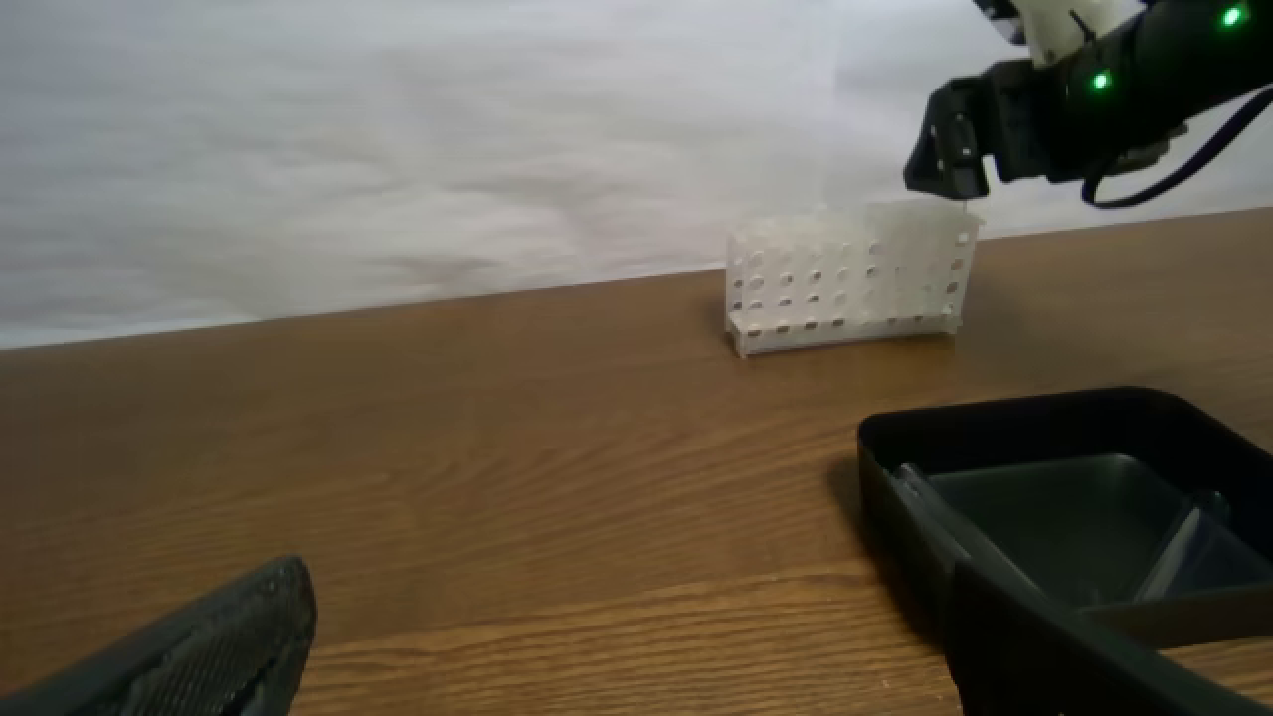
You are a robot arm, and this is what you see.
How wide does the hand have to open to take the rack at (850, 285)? I'd put it at 9.9 centimetres.
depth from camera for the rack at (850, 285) Its depth is about 47.8 centimetres.
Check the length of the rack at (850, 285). Roughly 18.6 centimetres.
